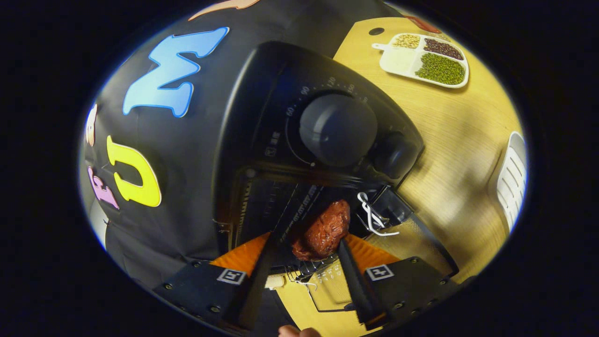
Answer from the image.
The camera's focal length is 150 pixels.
Measured from the camera, the door at (412,243) sits behind the electric oven at (281,116) by 55 millimetres.
Between the food at (323,231) and the surface at (211,154), the object deeper in the scene is the surface at (211,154).
The z-distance from the camera to the surface at (202,132) is 335 millimetres.
Weighing the surface at (409,239) against the surface at (275,112) for camera distance, the nearer is the surface at (275,112).
The picture puts the surface at (378,72) at a depth of 182 millimetres.
